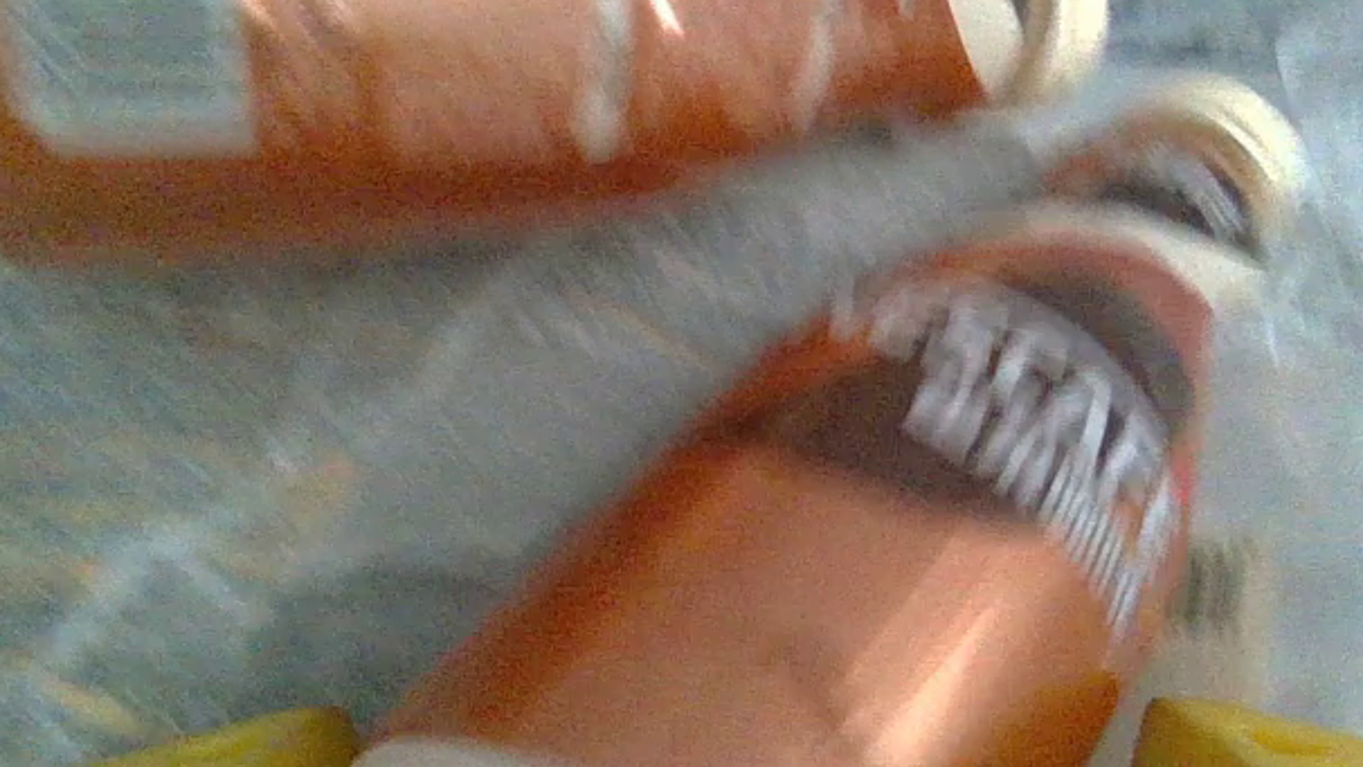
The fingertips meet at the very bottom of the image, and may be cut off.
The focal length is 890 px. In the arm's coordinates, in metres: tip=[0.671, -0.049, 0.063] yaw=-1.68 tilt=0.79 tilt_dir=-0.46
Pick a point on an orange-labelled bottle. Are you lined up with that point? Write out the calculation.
Orange-labelled bottle: pixel (788, 669)
Where the gripper would land, going straight down: (743, 754)
Gap right in the picture ~ -0.006 m, after correcting for the viewing angle (in raw pixels, the point is right of the landing spot)
Gap up in the picture ~ 0.008 m
Picture right, in the arm's axes = (cos(yaw), sin(yaw)) = (cos(-1.68), sin(-1.68)) = (-0.109, -0.994)
Picture up, in the arm's axes = (-sin(yaw), cos(yaw)) = (0.994, -0.109)
Move = gap right * picture right + gap up * picture up = -0.006 * (-0.109, -0.994) + 0.008 * (0.994, -0.109) = (0.009, 0.005) m
Goal = tip + move = (0.671, -0.049) + (0.009, 0.005) = (0.680, -0.044) m
Distance to move = sqrt(0.009**2 + 0.005**2) = 0.010 m
Lined up (within 0.02 m)? 0.010 < 0.02, so yes
